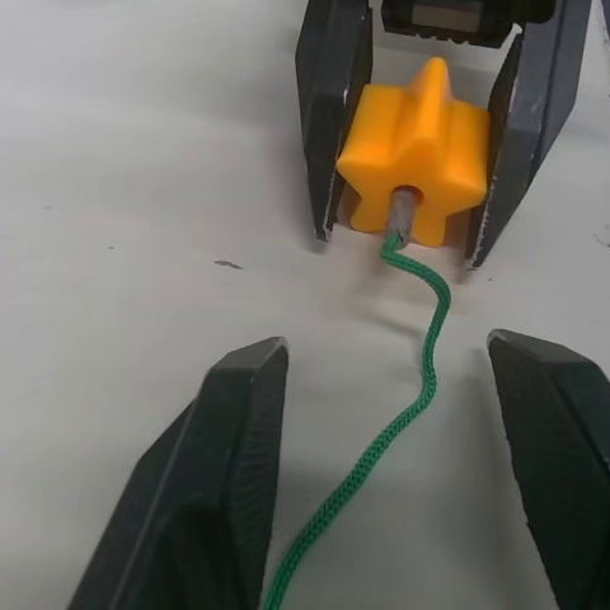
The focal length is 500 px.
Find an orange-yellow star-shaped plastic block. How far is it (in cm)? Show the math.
Pixel: (418, 139)
Opposite edges: (350, 134), (485, 163)
Apparent span = √((485 − 350)² + (163 − 134)²) = 138 px
True span ≈ 3.0 cm
Distance = focal length × true span ÷ apparent span = 500 × 3.0 ÷ 138 = 10.9 cm
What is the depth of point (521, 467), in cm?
7.9
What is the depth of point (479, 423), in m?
0.101
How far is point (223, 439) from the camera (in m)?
0.064
